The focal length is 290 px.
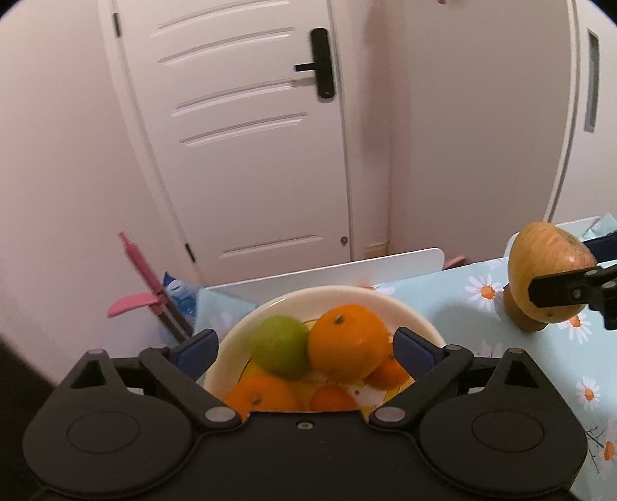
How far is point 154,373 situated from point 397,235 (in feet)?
4.146

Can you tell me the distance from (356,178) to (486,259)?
0.691 m

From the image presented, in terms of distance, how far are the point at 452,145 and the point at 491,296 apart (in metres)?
0.536

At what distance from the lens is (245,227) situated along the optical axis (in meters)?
1.245

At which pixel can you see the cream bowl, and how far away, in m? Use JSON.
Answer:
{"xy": [328, 293], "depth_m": 0.273}

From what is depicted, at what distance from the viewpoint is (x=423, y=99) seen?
70.3 centimetres

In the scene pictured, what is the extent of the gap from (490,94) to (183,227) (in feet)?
4.007

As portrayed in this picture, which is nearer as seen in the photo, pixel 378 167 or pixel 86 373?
pixel 86 373

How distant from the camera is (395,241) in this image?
129.9 cm

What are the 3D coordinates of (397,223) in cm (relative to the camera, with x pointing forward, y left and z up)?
(121.3, -40.3, 18.8)

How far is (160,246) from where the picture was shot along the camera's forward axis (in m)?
1.116

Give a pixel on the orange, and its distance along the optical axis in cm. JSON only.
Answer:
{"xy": [347, 343], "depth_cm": 19.0}

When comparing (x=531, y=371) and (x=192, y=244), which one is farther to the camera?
(x=192, y=244)

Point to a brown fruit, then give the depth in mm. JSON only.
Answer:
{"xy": [521, 320], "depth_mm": 230}

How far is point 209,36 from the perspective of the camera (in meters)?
0.713

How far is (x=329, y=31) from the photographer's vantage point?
0.749 metres

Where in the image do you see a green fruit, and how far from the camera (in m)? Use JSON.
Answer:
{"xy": [280, 345], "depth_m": 0.213}

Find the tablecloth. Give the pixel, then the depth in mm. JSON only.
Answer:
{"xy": [455, 308], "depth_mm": 274}

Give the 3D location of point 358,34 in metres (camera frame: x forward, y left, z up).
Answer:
(0.763, -0.186, 0.826)

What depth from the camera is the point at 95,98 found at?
0.628 m

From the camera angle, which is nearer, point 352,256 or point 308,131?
point 308,131

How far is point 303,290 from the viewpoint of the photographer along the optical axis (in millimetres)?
276
